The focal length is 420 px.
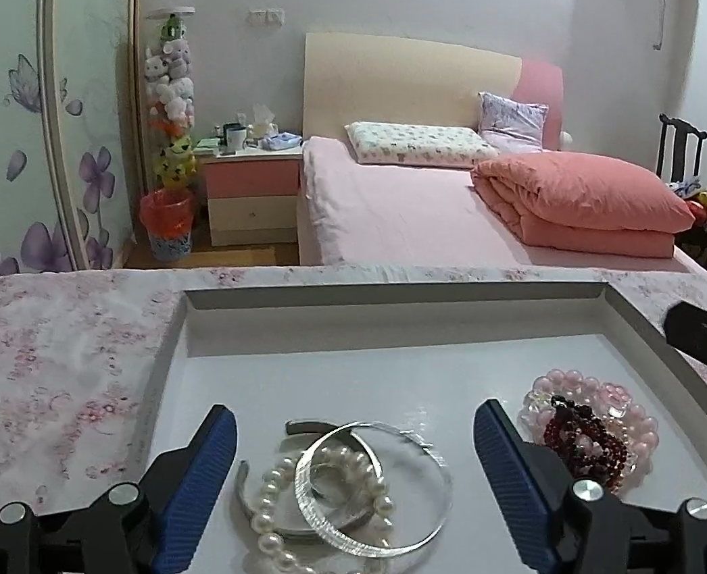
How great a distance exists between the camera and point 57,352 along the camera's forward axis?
0.238 metres

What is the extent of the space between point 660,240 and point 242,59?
2.017 metres

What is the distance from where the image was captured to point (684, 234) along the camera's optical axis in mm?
1804

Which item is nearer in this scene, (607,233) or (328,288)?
(328,288)

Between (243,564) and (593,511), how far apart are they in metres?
0.141

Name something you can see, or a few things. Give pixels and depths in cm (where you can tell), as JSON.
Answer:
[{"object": "shallow white rectangular tray", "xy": [683, 371], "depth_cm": 21.8}, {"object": "white pearl bracelet", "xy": [289, 545]}]

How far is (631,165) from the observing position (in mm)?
1235

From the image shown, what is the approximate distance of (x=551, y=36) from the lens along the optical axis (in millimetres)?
1941

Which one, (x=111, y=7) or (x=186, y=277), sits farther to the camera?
(x=111, y=7)

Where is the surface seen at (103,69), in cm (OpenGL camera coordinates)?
(-108.3, 95.9, -139.4)

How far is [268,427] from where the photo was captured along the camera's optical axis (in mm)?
208

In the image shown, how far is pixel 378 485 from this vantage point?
166mm

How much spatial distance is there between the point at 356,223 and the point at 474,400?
3.324 ft

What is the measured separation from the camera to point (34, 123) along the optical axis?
3.223ft

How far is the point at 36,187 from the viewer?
41.03 inches

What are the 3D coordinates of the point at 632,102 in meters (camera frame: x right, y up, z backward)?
(1.917, 1.295, -2.192)

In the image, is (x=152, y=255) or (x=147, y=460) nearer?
(x=147, y=460)

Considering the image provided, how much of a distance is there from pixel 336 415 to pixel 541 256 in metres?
1.079
